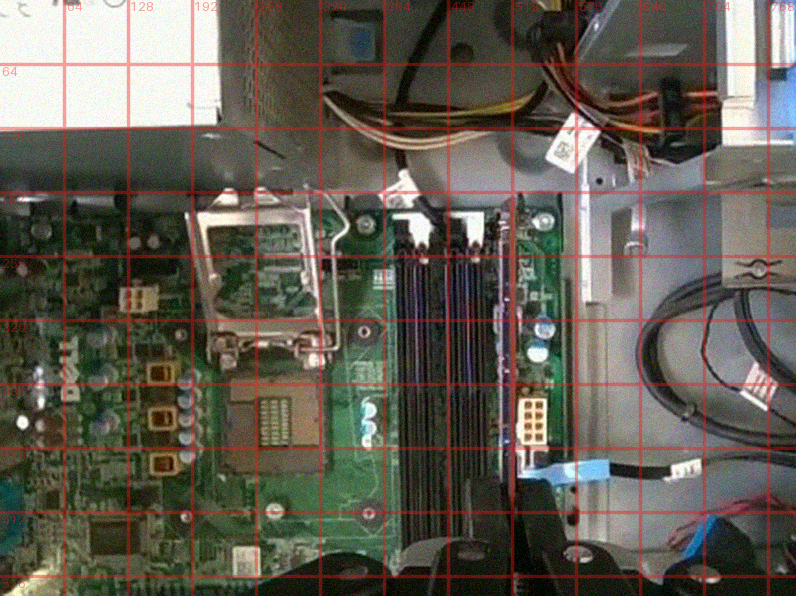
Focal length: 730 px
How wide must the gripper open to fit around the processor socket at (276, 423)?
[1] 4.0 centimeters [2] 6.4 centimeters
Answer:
1
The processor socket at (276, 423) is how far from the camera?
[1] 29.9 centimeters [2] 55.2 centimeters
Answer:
1
